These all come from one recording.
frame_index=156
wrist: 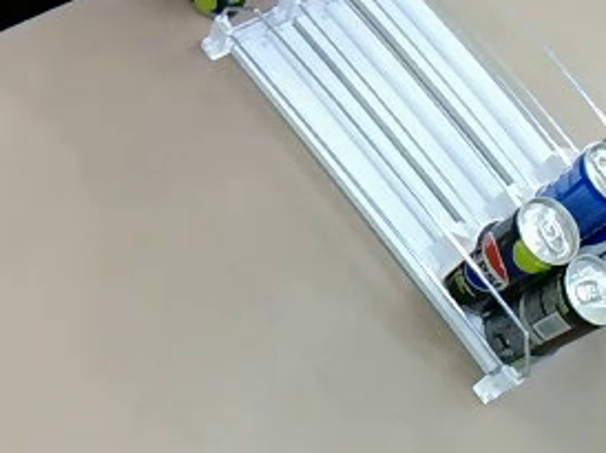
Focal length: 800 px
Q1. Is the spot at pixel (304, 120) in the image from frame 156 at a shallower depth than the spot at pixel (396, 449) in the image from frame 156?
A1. no

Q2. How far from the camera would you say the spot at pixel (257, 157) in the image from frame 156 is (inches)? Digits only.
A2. 25.2

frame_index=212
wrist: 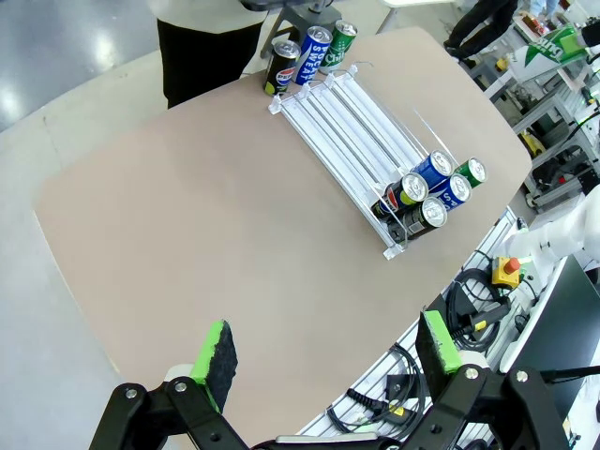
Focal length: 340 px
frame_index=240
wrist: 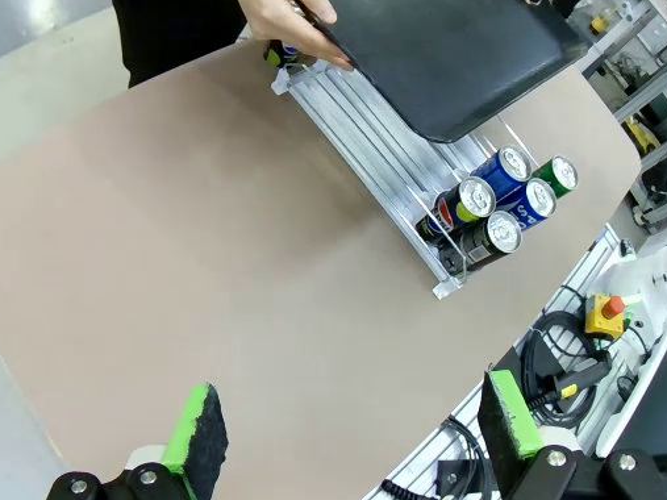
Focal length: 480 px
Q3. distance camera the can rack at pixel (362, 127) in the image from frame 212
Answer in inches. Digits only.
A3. 27.4

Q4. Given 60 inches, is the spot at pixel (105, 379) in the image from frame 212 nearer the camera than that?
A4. yes

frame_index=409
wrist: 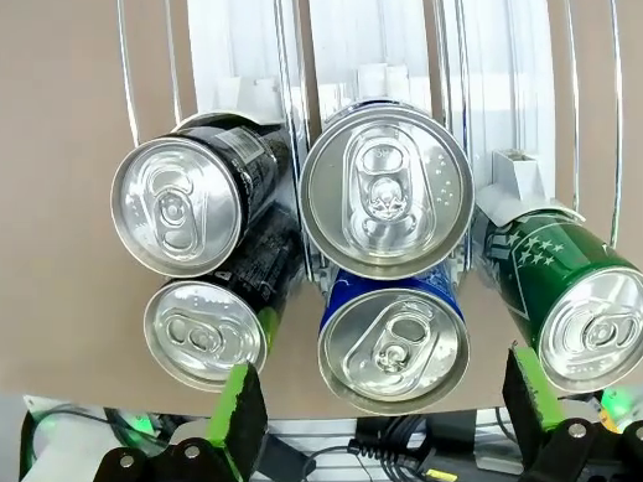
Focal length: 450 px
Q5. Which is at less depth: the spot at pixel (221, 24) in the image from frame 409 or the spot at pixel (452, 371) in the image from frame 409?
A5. spot at pixel (452, 371) in the image from frame 409

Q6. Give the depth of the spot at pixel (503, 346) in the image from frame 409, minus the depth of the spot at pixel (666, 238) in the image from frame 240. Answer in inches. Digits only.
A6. -67.2

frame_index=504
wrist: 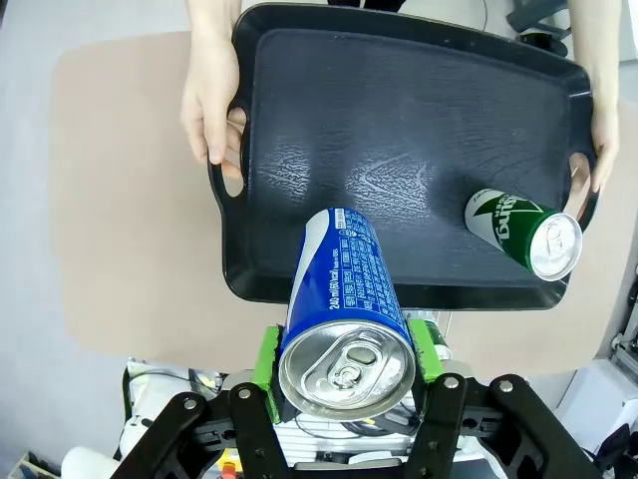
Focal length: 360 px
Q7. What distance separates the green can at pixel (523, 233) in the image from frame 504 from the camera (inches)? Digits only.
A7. 9.3

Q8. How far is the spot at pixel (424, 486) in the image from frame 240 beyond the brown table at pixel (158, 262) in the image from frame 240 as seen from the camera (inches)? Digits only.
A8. 6.4

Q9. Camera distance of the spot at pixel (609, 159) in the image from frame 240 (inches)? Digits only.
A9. 34.6

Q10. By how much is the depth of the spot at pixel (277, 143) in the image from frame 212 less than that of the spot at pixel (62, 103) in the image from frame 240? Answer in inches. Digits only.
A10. 31.8

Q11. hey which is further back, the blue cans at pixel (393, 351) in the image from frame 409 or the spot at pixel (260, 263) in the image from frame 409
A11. spot at pixel (260, 263) in the image from frame 409

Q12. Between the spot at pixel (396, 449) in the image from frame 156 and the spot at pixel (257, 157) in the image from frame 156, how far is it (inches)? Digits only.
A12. 10.0

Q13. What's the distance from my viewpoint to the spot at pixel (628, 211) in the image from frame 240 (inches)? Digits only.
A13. 88.2

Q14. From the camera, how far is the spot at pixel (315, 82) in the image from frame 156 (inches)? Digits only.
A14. 27.0

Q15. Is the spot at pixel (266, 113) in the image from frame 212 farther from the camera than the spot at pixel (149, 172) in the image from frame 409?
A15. yes

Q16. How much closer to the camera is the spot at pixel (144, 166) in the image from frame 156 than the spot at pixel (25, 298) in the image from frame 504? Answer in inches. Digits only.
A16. 39.4

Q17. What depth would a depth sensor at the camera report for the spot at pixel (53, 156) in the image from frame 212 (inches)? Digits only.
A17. 51.4

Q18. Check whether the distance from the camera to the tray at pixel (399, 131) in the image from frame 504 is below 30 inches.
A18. yes

